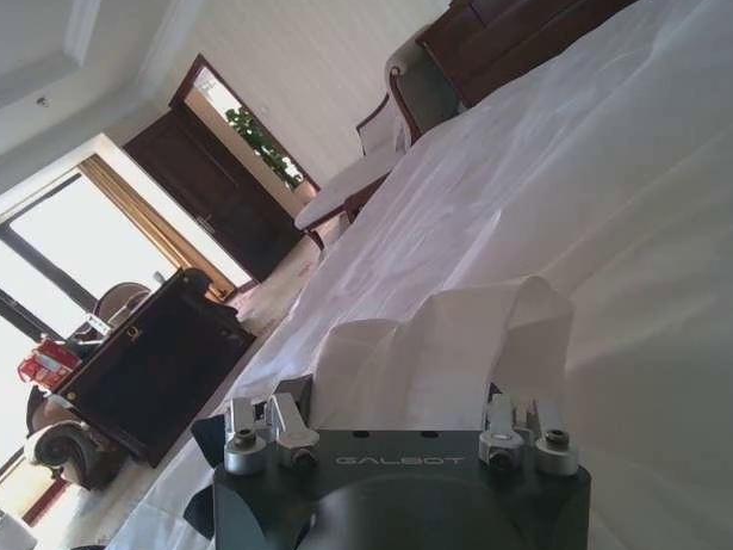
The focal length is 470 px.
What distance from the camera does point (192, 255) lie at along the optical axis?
213.72 inches

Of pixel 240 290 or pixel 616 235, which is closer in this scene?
pixel 616 235

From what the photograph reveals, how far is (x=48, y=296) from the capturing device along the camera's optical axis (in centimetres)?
489.8

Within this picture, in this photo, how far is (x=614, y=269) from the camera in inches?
19.80

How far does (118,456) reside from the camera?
344.2 centimetres

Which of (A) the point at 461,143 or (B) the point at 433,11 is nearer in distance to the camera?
(A) the point at 461,143

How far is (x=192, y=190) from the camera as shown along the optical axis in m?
5.084

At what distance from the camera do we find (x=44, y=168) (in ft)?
14.025

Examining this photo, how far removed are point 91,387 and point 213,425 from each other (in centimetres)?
271.4

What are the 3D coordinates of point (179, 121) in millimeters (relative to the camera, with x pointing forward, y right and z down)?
(5133, -2063, -1694)

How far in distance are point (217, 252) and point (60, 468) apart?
8.802 feet

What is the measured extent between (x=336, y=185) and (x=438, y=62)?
4.821 ft

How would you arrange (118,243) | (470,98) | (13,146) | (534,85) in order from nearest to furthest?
(534,85) < (470,98) < (13,146) < (118,243)

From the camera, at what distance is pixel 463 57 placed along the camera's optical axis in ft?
9.631

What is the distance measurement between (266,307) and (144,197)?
2195mm

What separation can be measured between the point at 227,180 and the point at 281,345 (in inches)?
181.99

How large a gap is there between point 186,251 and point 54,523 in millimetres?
2902

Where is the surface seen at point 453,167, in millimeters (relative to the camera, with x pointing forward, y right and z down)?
(1144, 211, -260)

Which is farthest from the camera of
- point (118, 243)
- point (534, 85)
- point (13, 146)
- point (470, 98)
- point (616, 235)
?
point (118, 243)

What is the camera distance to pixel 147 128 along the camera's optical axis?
4.940 m

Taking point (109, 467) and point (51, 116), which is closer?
point (109, 467)

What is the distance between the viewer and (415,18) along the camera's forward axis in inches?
133.08

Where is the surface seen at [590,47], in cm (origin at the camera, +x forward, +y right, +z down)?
(113.9, 54.3, -55.2)
